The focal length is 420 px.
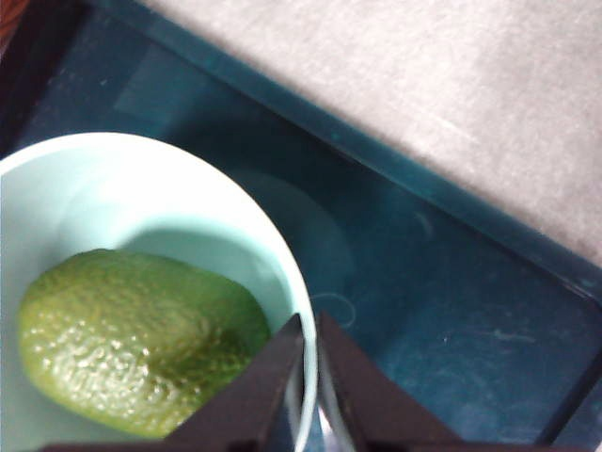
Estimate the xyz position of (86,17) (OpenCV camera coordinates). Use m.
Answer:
(-0.091, -0.085, 0.174)

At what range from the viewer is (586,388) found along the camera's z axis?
141mm

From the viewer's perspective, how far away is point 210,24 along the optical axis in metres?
0.167

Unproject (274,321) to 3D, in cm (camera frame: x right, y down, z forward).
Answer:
(-1.1, 3.2, 13.8)

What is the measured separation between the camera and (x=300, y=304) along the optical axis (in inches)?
4.17

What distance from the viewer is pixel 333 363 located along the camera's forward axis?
92 mm

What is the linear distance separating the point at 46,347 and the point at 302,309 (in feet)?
0.245

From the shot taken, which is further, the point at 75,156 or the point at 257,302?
the point at 257,302

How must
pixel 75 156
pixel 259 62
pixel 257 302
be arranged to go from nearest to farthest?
1. pixel 75 156
2. pixel 257 302
3. pixel 259 62

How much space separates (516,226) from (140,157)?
0.121 m

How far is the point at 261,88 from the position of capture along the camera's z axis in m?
0.159

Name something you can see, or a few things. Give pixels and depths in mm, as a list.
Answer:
- avocado (132, 339): 117 mm

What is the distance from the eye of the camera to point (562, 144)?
14.6cm

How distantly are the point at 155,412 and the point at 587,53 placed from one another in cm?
17.8

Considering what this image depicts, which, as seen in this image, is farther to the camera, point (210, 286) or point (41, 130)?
point (41, 130)

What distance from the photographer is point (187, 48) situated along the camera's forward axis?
16.4 centimetres

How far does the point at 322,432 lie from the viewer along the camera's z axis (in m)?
0.158

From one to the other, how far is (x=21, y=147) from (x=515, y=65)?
7.81 inches
